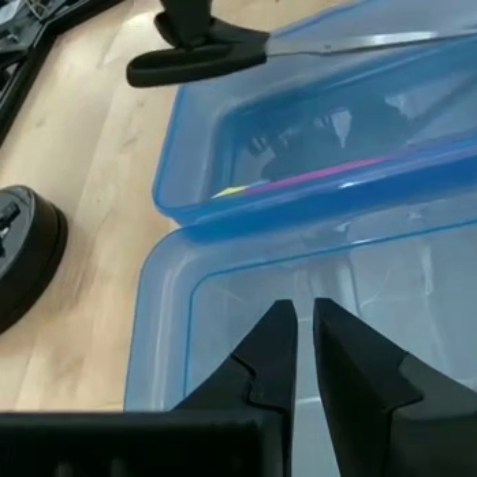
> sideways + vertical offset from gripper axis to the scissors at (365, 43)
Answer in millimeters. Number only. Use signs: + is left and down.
[-57, -75]
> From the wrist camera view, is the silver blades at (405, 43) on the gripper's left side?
no
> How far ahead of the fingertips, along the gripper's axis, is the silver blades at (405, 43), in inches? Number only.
8.0
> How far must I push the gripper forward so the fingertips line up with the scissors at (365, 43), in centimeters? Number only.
20.5
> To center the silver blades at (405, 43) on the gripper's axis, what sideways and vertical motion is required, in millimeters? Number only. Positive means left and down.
[-81, -75]
